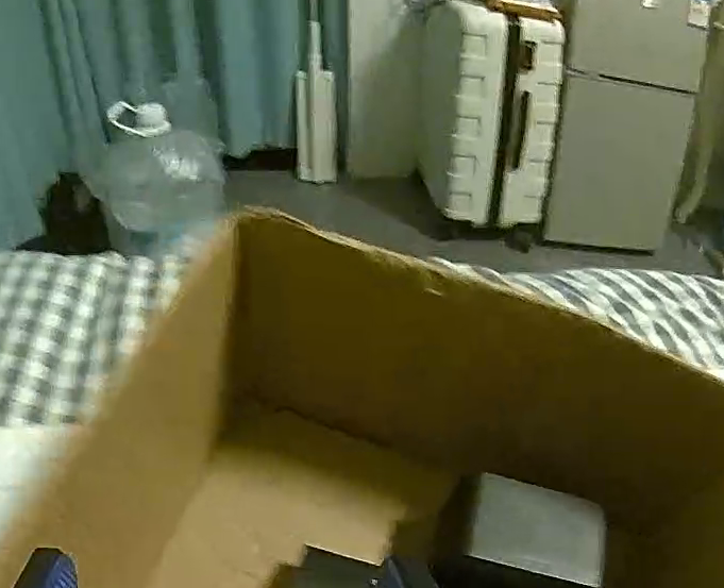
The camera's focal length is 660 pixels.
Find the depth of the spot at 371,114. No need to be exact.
78 in or so.
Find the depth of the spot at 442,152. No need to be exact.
67 in or so.
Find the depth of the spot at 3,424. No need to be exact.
11 in or so.
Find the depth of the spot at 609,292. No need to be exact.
16 in or so.
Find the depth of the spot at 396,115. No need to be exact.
78 in or so.
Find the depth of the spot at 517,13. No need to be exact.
56 in or so.
